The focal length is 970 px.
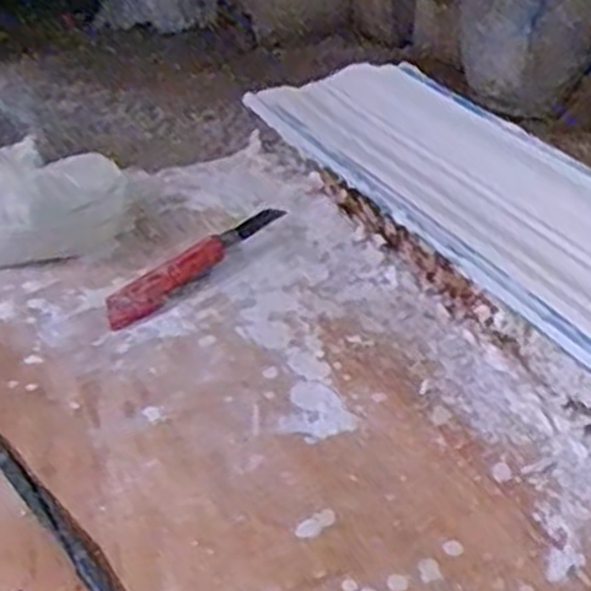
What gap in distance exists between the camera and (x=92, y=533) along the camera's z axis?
22.69 inches

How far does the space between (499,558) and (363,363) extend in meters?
0.206

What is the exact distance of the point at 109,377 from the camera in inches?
27.87

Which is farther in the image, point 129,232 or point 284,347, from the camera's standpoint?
point 129,232

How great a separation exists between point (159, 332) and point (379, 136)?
1.025ft

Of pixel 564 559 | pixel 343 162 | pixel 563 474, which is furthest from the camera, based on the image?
pixel 343 162

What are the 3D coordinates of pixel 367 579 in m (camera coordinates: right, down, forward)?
(0.041, 0.162, 0.543)

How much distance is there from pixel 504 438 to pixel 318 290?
224 mm

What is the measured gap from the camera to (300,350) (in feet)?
2.396

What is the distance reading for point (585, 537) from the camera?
1.861 ft

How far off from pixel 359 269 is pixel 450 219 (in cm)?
8.7

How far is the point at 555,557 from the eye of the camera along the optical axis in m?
0.555

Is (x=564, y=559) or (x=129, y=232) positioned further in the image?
(x=129, y=232)

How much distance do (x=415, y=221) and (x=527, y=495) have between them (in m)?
0.266

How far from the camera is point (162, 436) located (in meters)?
0.647

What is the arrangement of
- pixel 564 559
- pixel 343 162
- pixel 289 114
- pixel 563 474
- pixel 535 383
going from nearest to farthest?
pixel 564 559 → pixel 563 474 → pixel 535 383 → pixel 343 162 → pixel 289 114

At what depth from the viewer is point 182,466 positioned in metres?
0.620

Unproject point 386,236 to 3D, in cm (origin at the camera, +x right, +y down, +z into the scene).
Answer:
(7.9, -5.1, 83.9)

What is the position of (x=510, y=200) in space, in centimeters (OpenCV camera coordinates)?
(18.3, -8.0, 82.3)

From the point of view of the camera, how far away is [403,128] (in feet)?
3.116

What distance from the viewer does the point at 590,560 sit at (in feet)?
1.812

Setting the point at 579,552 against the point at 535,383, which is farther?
the point at 535,383

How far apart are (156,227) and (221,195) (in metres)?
0.090
